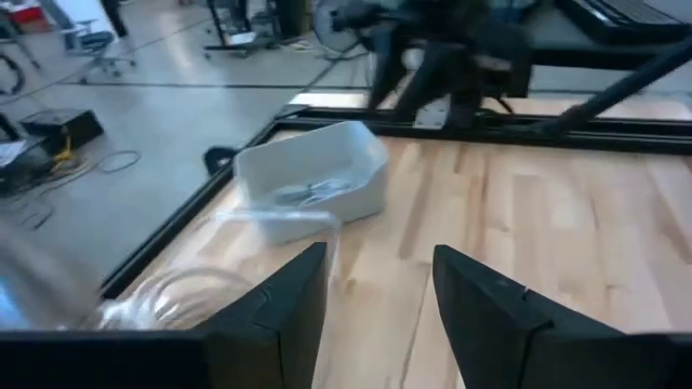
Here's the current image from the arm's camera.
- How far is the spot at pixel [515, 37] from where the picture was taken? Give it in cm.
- I'd say 33.1 cm.
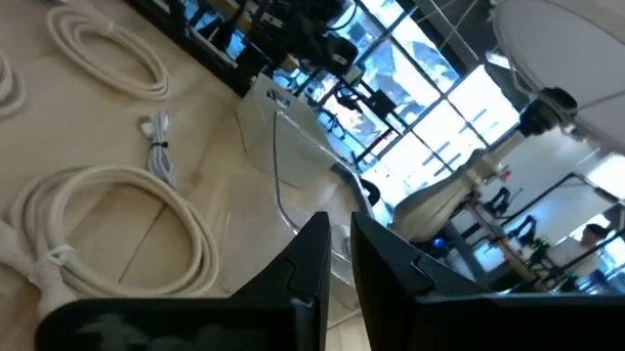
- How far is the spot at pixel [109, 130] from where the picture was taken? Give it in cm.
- I'd say 33.0 cm.
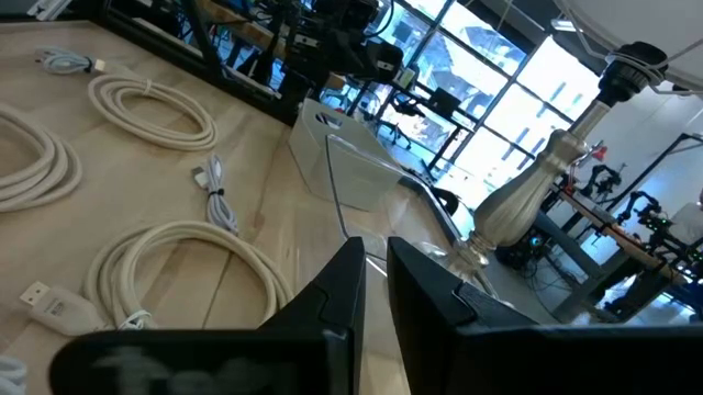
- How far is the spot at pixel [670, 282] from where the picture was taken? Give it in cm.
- I'd say 287.5 cm.
